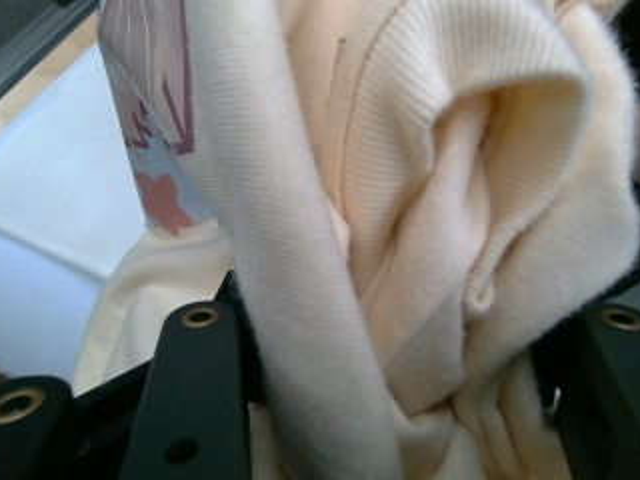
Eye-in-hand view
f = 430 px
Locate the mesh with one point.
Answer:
No mesh in view, so I can't say.
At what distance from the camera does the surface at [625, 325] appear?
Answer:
The depth is 71 millimeters.
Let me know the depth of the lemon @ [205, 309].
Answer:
I don't see the lemon anywhere in the frame.
